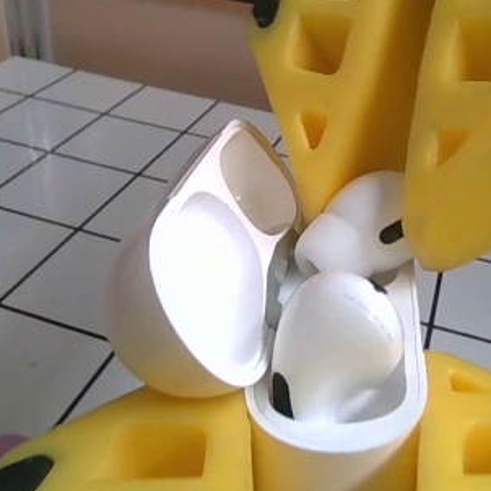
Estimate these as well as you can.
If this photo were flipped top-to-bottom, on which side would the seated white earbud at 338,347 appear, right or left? right
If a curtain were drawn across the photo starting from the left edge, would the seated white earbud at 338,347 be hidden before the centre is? no
